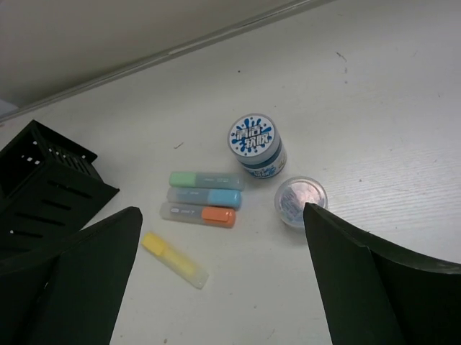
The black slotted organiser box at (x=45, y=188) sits 35 centimeters from the gripper's fingertips.
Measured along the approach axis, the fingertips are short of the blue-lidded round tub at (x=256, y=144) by 17 centimeters.
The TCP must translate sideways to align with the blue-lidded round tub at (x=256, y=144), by 4 centimeters to the right.
